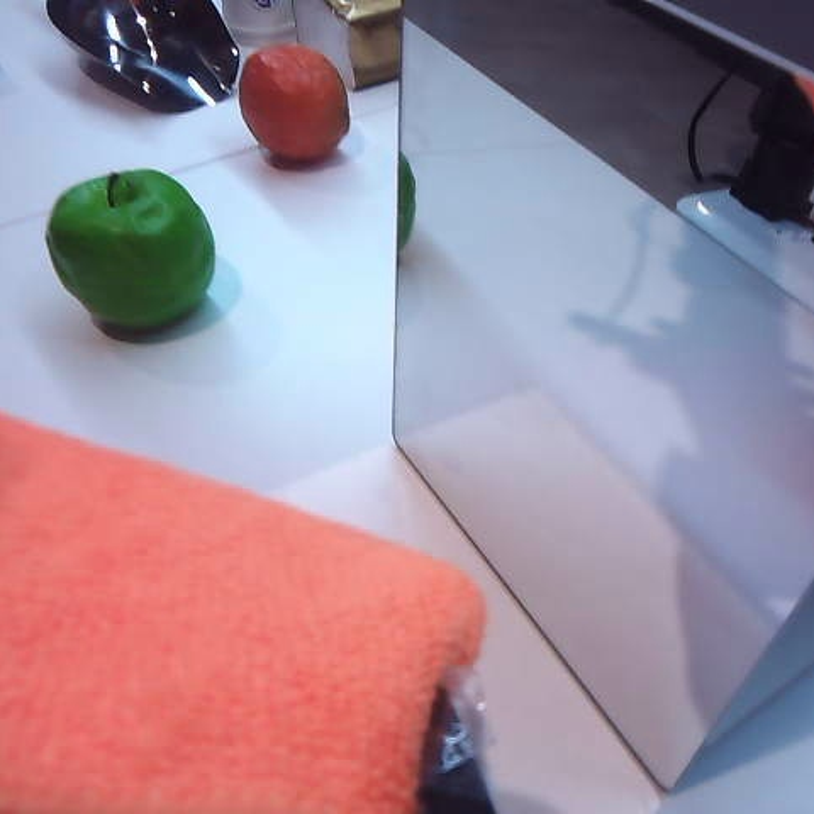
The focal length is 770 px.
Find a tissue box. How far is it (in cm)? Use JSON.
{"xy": [356, 33], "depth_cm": 60.1}
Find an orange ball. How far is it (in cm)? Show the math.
Position in the image: (292, 94)
Edges: (239, 102), (346, 102)
Span in pixels = 346 - 239 = 107 px
Real span ≈ 7.1 cm
Depth = focal length * real span / span in pixels = 770 * 7.1 / 107 = 51.1 cm
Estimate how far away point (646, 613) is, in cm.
23.7
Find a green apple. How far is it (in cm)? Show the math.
Position in the image: (131, 245)
Edges: (108, 177), (158, 327)
Span in pixels = sqrt((158 - 108)^2 + (327 - 177)^2) = 158 px
Real span ≈ 7.8 cm
Depth = focal length * real span / span in pixels = 770 * 7.8 / 158 = 38.0 cm
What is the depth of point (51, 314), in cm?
43.5
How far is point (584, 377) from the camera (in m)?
0.216
